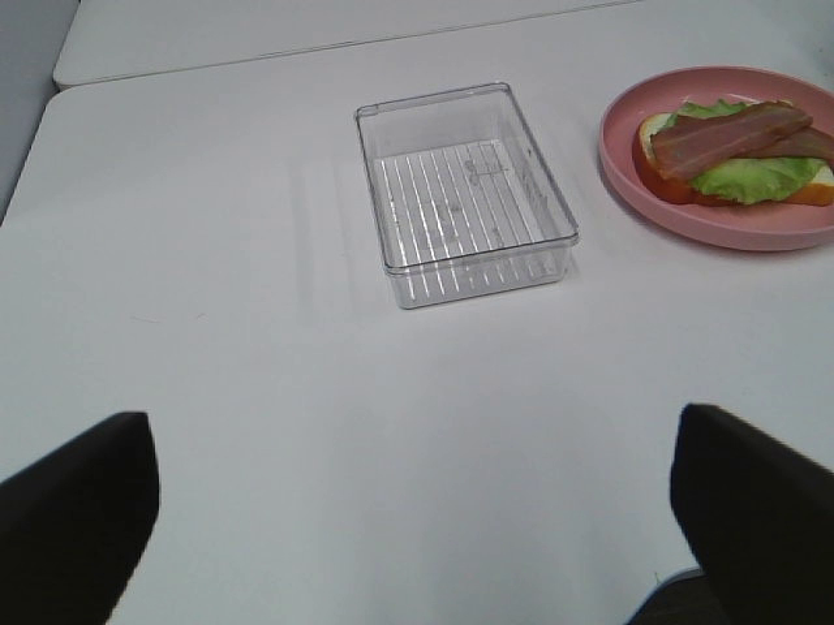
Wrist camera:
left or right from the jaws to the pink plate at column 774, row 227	Right
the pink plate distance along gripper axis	0.353 meters
